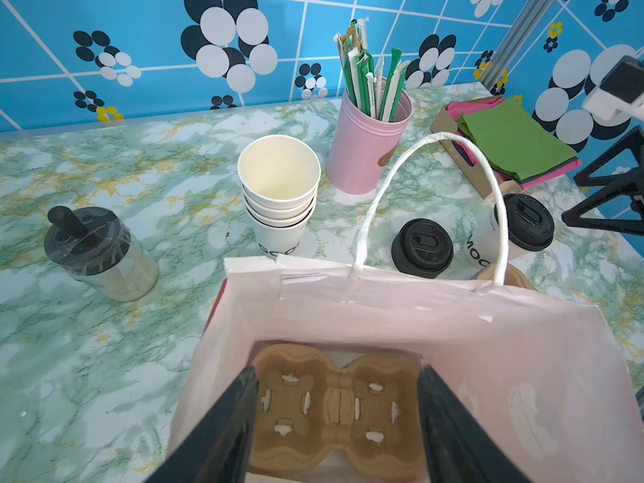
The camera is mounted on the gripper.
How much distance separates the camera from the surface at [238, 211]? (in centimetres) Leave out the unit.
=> 44.3
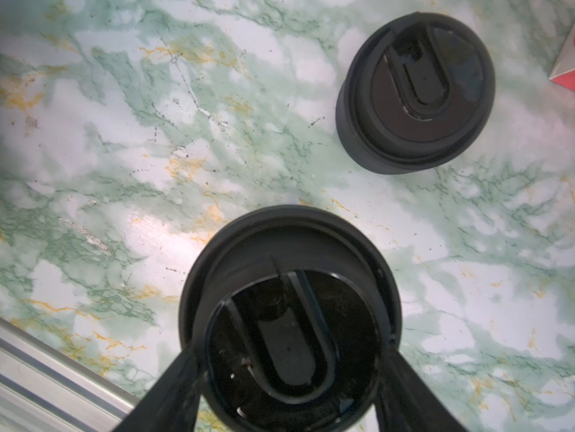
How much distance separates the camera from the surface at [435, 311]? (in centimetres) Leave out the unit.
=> 21.3
